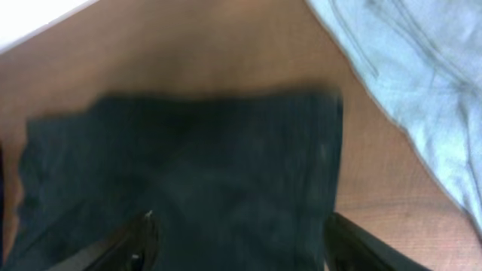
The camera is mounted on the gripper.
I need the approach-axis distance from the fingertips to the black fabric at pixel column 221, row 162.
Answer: ~0.192 metres
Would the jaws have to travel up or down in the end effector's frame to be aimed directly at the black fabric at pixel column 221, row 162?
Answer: Down
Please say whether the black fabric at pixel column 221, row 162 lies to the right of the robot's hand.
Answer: No
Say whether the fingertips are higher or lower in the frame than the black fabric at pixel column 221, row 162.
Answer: Lower
